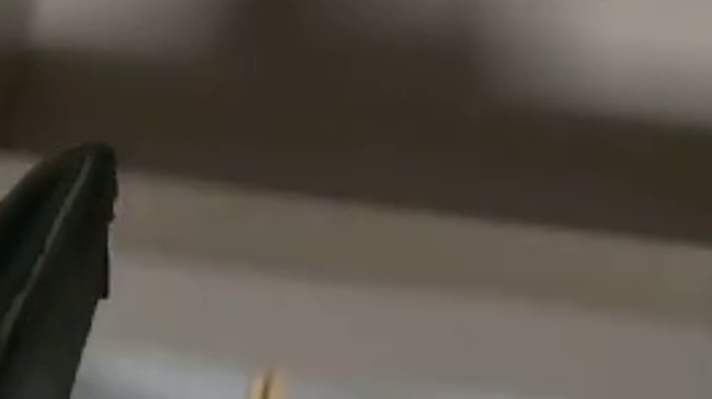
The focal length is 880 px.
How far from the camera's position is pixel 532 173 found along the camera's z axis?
31.0 cm

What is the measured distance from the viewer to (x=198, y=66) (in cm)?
32.8

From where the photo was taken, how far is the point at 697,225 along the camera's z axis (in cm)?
30.1

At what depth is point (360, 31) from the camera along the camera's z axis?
0.322 m

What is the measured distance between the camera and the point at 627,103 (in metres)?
0.310

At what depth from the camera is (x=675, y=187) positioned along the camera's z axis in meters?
0.305

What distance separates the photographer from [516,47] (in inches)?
12.45

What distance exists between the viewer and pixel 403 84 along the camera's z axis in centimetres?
31.8

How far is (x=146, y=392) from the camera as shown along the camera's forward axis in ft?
2.196
